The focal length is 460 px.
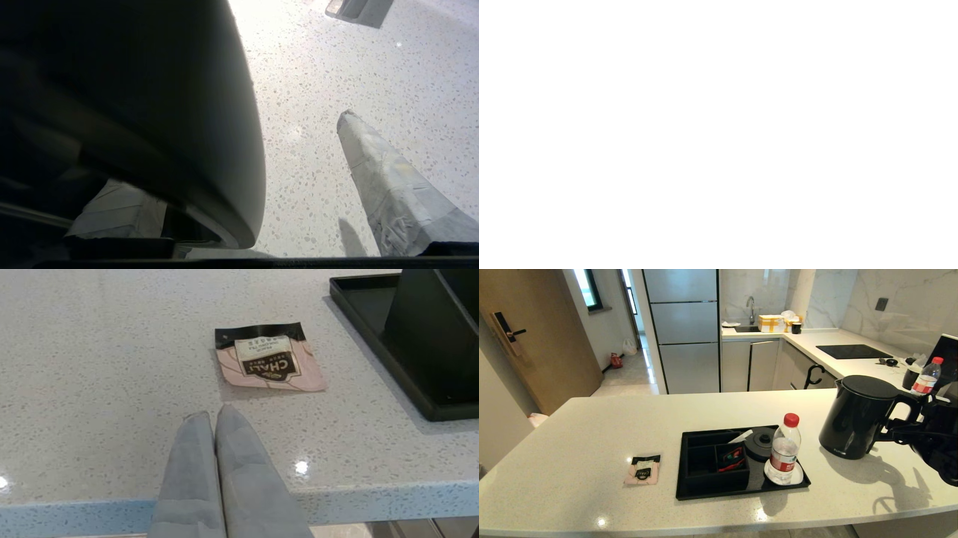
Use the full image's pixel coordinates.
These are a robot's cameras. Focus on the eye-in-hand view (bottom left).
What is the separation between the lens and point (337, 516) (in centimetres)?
33.5

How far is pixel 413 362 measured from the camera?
437mm

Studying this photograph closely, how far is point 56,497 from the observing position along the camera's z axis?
0.999 ft

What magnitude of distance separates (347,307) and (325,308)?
0.089 ft

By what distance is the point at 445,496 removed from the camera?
33.3 cm

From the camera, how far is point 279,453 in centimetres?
35.5

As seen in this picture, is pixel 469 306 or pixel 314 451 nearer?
pixel 314 451

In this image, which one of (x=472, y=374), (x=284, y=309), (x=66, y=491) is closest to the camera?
(x=66, y=491)

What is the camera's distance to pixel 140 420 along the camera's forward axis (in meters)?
0.37

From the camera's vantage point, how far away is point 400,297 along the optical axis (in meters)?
0.45

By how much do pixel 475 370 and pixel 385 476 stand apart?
4.44 inches

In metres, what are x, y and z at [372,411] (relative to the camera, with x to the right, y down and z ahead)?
(0.106, 0.008, 0.399)

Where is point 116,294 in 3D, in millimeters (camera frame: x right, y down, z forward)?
(-145, -126, 535)

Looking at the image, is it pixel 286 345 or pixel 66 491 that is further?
pixel 286 345

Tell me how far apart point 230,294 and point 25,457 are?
308mm

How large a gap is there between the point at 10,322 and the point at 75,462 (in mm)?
237

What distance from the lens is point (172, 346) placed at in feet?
1.51
